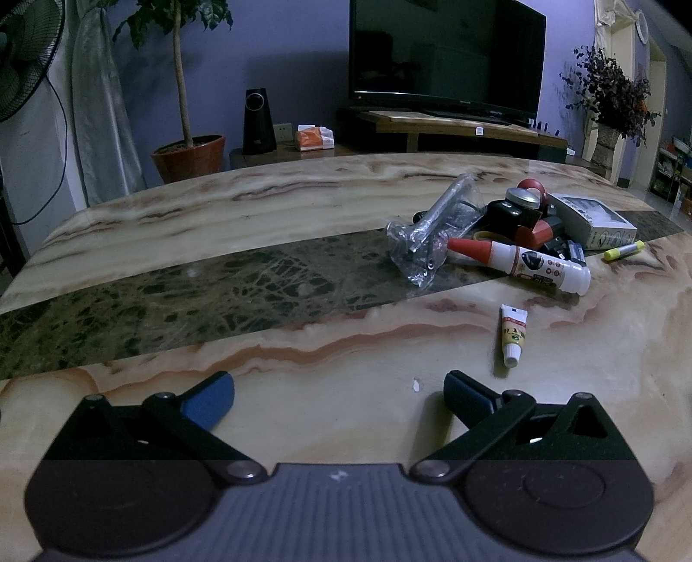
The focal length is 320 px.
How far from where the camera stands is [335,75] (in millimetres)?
1165

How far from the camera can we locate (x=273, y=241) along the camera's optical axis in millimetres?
278

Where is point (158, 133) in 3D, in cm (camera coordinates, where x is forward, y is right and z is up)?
(106.5, -77.1, 69.8)

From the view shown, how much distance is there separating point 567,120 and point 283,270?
253.2 centimetres

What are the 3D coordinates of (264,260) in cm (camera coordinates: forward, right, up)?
(25.4, -6.2, 3.0)

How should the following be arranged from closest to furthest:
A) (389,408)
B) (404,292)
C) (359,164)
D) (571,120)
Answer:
(389,408)
(404,292)
(359,164)
(571,120)

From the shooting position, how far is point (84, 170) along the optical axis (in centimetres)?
74.6

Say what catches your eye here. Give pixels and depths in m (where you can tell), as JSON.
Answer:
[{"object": "red cap", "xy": [472, 249], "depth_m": 0.238}, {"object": "speaker", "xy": [258, 121], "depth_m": 1.010}, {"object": "television", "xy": [446, 56], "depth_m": 0.983}, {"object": "yellow highlighter", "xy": [623, 251]}, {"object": "small ointment tube", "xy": [513, 335], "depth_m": 0.170}, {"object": "potted tree", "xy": [190, 156], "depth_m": 0.805}]

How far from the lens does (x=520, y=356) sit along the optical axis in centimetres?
17.0

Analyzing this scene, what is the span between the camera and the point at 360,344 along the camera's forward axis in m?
0.183

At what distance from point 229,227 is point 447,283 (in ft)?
0.705

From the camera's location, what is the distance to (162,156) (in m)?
0.784

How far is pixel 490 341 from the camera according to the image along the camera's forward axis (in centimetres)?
18.1

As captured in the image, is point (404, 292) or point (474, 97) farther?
point (474, 97)

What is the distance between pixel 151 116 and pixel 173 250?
1.212 meters

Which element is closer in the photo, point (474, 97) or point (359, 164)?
point (359, 164)

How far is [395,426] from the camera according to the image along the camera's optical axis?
0.140m

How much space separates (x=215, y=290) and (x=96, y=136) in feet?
3.236
